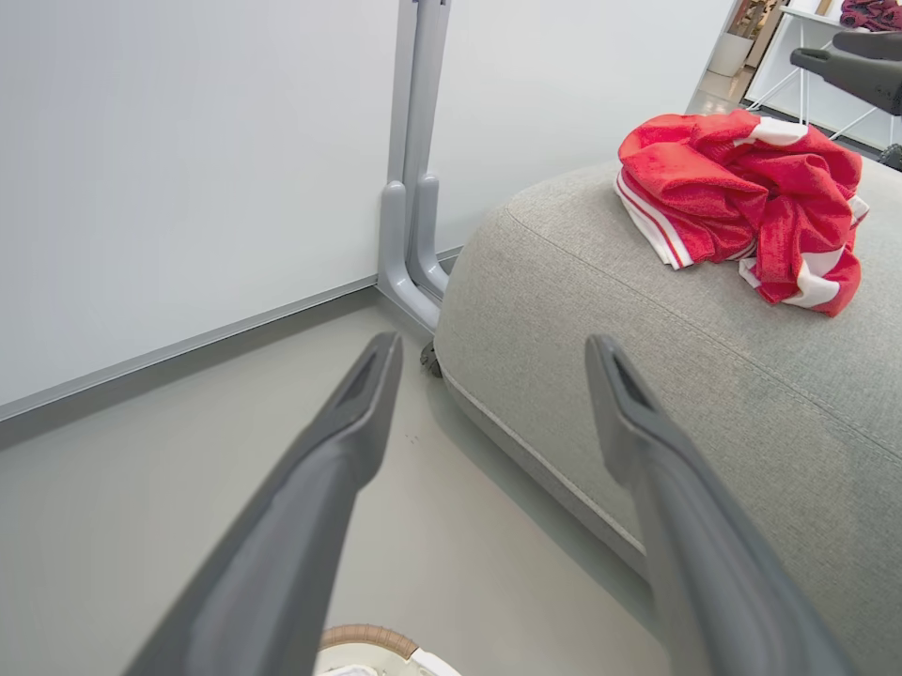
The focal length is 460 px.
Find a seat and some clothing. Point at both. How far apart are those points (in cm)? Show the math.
Seat: pixel (772, 395), depth ≈ 33.7 cm
Clothing: pixel (724, 177), depth ≈ 36.0 cm
Offset across the image ≈ 17.2 cm
Depth offset = 36.0 − 33.7 = 2.3 cm
Distance = √(offset across the image² + depth offset²) = √(17.2² + 2.3²) = 17.4 cm
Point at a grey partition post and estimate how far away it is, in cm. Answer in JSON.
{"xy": [411, 188], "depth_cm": 71.4}
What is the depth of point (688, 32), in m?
1.078
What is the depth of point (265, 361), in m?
0.658
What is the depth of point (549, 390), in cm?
44.8
